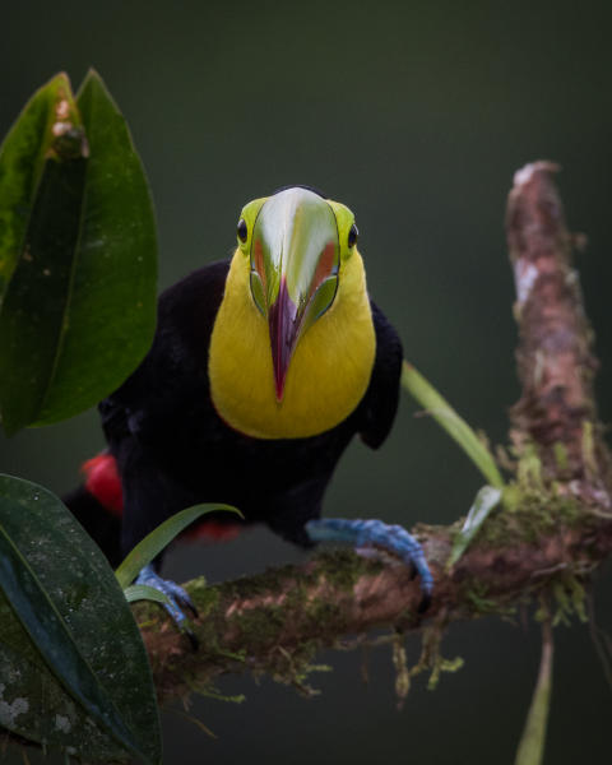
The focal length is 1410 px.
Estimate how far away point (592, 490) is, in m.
0.69
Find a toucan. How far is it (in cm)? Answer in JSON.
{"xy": [255, 389], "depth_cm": 58.8}
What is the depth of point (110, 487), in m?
0.71
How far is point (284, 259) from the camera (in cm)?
51.6
